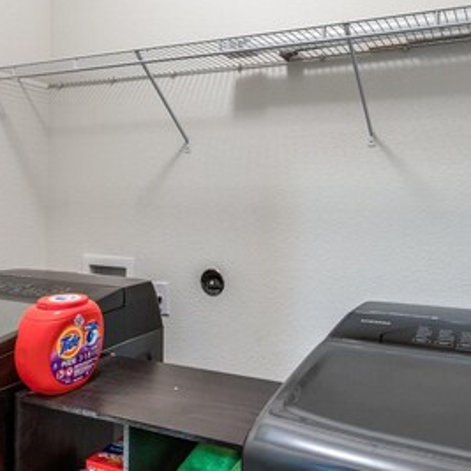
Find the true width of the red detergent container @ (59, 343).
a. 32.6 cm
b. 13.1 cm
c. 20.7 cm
c
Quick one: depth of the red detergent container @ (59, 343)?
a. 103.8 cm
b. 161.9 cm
a
